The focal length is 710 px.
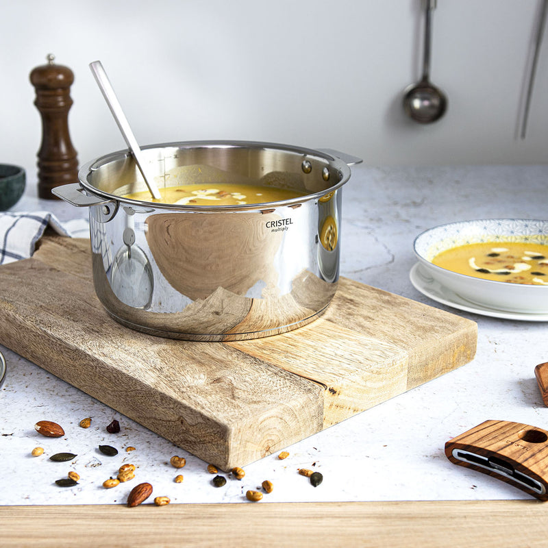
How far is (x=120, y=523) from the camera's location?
59cm

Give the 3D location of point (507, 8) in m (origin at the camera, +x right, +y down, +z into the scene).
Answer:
(0.63, -0.71, 1.91)

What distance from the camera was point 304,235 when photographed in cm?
83

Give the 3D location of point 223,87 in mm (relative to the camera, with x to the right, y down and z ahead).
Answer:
(-140, -518, 1984)

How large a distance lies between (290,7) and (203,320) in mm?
1335

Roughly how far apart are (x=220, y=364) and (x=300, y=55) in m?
1.37

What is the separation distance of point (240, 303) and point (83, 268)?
1.24 feet

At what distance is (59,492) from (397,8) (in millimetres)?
1633

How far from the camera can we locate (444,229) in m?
1.13

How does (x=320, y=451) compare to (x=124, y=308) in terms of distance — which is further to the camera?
(x=124, y=308)

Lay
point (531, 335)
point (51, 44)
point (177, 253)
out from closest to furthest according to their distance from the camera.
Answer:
point (177, 253) → point (531, 335) → point (51, 44)

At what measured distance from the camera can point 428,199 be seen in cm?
172

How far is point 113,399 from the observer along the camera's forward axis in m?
0.76

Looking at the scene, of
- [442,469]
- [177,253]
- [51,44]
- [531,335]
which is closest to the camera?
[442,469]

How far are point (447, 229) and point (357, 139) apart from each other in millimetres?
947

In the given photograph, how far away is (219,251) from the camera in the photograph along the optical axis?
786mm

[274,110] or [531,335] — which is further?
[274,110]

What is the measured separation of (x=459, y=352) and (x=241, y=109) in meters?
1.32

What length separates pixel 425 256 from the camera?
3.54 ft

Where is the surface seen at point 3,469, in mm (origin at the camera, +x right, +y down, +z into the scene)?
(-250, 181, 661)

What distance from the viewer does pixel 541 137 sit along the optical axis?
205cm

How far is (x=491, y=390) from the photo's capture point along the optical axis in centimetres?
82
